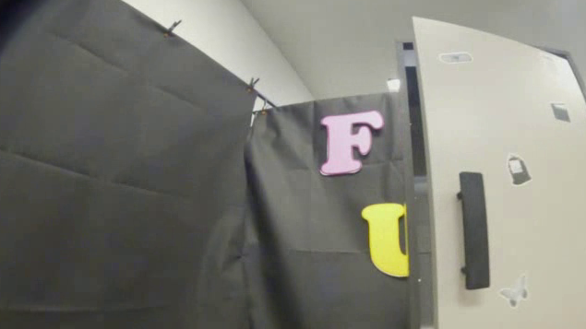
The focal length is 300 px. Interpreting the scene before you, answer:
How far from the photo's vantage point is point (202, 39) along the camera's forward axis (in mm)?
1817

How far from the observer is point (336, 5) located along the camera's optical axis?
2.33 meters

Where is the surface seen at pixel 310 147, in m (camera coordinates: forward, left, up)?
(1.423, -0.082, 0.090)

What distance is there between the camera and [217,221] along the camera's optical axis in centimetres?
115.6

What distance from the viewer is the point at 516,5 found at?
162.6 centimetres

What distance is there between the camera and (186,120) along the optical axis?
1.17 metres

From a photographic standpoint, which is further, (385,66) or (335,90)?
(335,90)

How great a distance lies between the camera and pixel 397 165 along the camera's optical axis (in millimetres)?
1196

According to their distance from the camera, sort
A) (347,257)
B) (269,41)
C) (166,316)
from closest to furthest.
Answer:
(166,316) < (347,257) < (269,41)

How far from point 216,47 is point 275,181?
1.31 metres

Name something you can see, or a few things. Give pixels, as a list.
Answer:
- pale cabinet door (532, 248)

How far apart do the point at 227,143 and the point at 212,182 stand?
0.25 m

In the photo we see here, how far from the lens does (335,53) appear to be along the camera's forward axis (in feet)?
9.83

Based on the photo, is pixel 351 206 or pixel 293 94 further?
pixel 293 94

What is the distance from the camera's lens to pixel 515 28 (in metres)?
1.86

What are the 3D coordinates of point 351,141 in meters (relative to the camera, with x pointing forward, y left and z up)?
(1.356, -0.266, 0.124)

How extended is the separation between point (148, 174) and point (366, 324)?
0.97 meters

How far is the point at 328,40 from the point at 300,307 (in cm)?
275.8
